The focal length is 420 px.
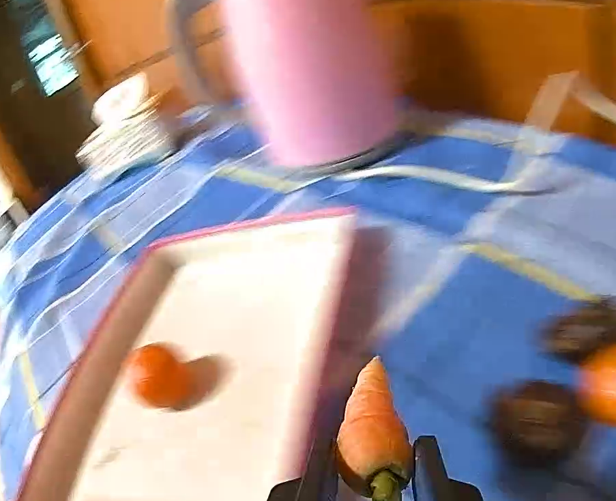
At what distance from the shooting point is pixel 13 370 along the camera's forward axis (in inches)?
13.63

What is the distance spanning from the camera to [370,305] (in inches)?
9.94

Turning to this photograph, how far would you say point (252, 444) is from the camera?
0.197 metres

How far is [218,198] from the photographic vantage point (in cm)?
45.4

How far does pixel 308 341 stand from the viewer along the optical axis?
0.237m

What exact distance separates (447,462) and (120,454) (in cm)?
19.2

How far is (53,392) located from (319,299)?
9.47 inches

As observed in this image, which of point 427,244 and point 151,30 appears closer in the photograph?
point 427,244

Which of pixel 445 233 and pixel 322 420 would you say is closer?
pixel 322 420

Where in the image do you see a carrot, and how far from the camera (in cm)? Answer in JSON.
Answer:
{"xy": [373, 430], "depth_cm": 10.3}

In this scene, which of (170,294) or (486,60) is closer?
(170,294)

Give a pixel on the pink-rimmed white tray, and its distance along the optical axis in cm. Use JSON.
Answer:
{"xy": [260, 263], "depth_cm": 32.1}

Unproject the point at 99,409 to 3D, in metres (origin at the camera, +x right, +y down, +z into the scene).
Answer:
(-0.151, 0.102, 0.255)

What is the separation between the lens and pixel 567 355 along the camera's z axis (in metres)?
0.165

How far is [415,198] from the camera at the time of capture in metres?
0.328

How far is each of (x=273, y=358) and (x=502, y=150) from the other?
281 millimetres

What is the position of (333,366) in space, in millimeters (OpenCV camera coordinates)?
(13, 64, 224)

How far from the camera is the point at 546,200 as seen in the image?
0.940 feet

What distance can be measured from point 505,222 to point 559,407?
6.38 inches
